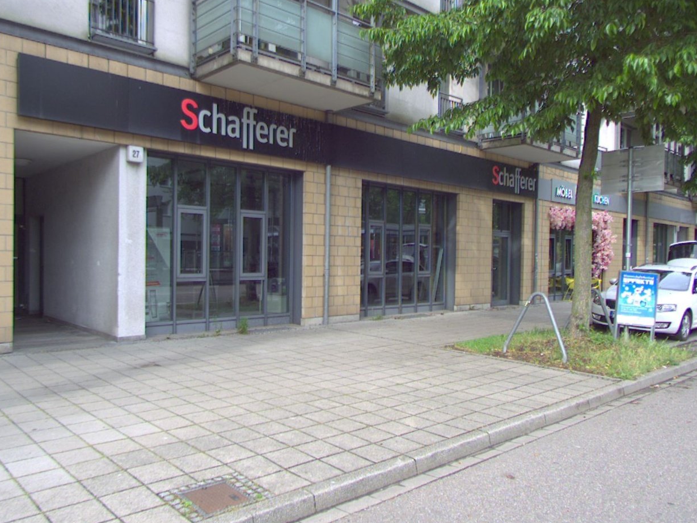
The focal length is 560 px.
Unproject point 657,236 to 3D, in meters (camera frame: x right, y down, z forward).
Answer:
(13.52, -1.05, 26.21)

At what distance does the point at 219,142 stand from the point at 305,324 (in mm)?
3814

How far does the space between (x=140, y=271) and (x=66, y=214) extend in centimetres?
173

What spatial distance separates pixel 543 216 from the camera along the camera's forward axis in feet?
59.1

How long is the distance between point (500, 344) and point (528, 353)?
0.57 metres

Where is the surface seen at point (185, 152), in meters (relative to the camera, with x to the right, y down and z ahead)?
(-2.73, -1.75, 9.17)

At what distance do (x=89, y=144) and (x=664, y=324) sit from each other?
11.2 metres

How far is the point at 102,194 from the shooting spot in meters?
8.90

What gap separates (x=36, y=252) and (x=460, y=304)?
10.4 metres

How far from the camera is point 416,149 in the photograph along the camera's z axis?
43.5 feet

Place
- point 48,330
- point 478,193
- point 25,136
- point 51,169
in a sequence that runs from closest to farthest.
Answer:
1. point 25,136
2. point 48,330
3. point 51,169
4. point 478,193

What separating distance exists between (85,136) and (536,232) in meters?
13.6

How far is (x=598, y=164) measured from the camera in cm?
965

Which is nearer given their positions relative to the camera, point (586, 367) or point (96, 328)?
point (586, 367)

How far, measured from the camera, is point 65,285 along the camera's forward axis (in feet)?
33.4

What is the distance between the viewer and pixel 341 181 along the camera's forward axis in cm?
1176

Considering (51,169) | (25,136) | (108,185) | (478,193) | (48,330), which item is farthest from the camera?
(478,193)

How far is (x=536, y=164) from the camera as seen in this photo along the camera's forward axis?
1732 centimetres

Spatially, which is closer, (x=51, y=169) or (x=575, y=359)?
(x=575, y=359)

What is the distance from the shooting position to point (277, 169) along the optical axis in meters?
11.0

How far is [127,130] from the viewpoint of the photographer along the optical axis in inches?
326

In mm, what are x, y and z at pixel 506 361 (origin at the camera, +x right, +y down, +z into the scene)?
(2187, 1349, 8085)

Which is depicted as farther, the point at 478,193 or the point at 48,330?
the point at 478,193
